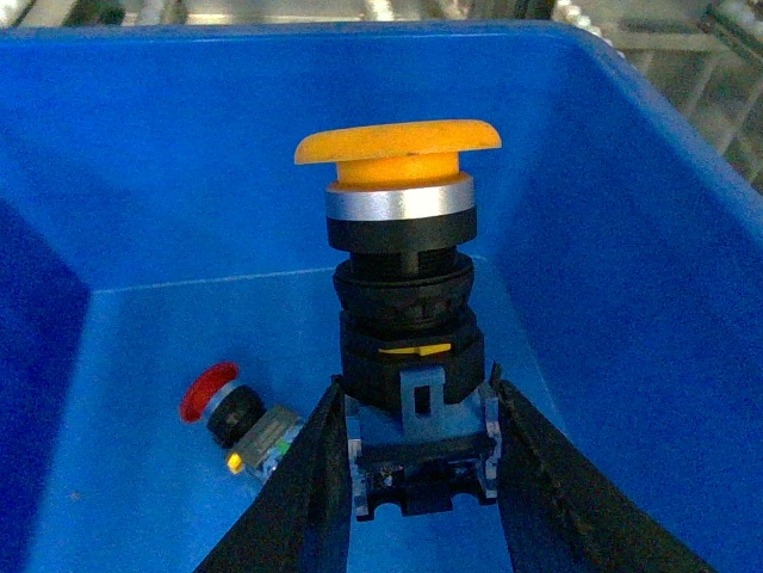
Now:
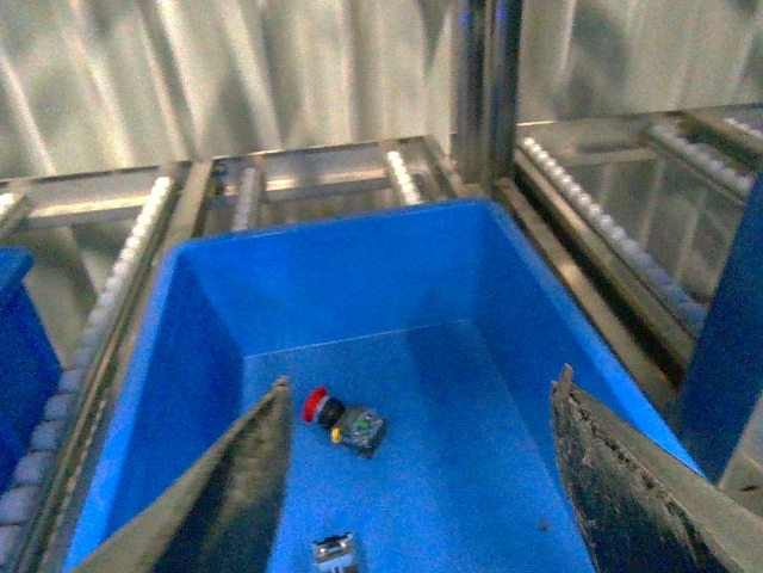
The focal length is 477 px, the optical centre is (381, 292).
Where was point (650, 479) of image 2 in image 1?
on the gripper
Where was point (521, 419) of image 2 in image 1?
hidden
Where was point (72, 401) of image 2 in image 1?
out of view
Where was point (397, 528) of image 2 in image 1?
out of view
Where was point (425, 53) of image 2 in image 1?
out of view
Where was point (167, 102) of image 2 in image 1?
out of view
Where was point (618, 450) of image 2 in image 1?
on the gripper
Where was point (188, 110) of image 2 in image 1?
out of view
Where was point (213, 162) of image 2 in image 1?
out of view
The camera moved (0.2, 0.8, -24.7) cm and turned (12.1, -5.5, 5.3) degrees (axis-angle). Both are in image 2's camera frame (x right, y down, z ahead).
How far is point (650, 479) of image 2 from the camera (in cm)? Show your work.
In image 1: it moves with the camera, so can't triangulate
Depth ~ 6.9 cm
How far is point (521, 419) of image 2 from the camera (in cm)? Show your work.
In image 1: hidden, so can't triangulate
Depth ~ 49.2 cm
